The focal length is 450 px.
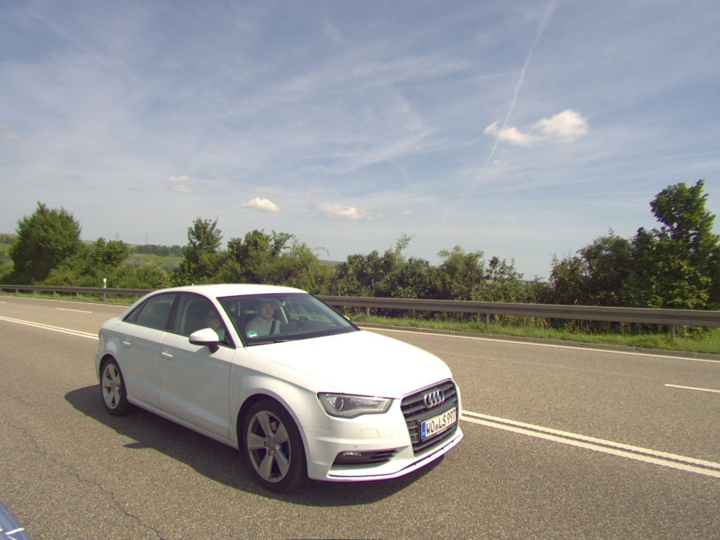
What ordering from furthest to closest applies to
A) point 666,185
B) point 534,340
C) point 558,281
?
point 558,281 → point 666,185 → point 534,340

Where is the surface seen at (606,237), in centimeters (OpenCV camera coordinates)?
(694, -89, 1310)

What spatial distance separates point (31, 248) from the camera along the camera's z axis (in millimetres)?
40194

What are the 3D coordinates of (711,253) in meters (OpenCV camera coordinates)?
(8.57, -0.39, 11.49)

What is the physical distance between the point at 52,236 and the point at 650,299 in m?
43.9

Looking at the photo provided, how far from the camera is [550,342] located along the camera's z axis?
1059 centimetres

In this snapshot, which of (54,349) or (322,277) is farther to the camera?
(322,277)

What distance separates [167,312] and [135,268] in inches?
1094

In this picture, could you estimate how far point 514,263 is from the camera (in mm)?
15308

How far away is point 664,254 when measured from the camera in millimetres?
11820

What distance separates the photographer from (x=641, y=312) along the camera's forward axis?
10019 mm

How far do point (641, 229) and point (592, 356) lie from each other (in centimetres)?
533

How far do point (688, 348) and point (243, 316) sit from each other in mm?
8823

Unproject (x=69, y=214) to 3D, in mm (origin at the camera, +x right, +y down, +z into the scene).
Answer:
(-27757, -5155, 41275)

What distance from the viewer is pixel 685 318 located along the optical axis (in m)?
9.52

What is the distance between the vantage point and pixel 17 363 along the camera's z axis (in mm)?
7509

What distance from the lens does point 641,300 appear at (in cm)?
1178

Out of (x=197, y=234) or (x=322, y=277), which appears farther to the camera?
(x=197, y=234)

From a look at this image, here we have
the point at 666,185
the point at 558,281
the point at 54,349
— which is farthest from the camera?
the point at 558,281

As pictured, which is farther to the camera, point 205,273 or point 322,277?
point 205,273

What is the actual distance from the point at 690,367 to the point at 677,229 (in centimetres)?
575

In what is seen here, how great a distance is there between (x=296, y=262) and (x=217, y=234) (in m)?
8.07

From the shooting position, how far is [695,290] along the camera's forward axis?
11.4 metres
